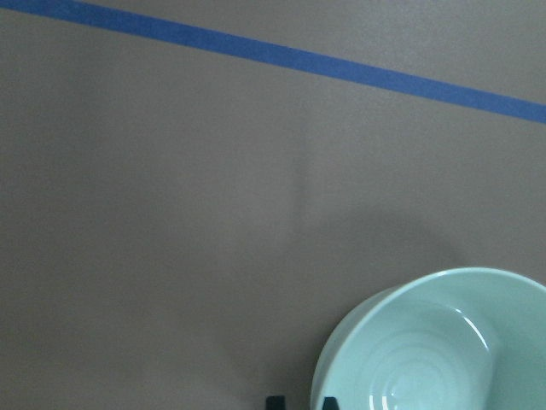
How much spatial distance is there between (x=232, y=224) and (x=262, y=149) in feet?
0.124

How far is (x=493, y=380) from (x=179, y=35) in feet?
0.764

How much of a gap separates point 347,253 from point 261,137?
6.8 centimetres

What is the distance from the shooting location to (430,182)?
198mm

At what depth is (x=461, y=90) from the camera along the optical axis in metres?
0.205

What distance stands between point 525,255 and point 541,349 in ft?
0.152

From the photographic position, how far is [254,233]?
182 millimetres

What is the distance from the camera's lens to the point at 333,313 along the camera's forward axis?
188 millimetres

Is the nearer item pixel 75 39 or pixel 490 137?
pixel 75 39

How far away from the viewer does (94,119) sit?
175 mm

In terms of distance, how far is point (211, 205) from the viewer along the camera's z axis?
0.591 feet

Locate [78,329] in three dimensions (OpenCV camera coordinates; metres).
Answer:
(-0.082, 0.051, 0.167)

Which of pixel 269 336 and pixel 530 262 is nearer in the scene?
pixel 269 336

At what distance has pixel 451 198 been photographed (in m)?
0.199

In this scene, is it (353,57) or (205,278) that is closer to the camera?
(205,278)

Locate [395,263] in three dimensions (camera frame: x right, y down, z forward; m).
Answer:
(0.060, 0.028, 0.195)

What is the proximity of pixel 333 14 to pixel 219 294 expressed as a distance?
147mm

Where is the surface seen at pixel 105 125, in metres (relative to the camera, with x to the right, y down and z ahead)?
(-0.074, -0.036, 0.176)

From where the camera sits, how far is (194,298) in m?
0.176

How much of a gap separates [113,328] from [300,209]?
0.317 feet

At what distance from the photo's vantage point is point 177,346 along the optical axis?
0.567ft
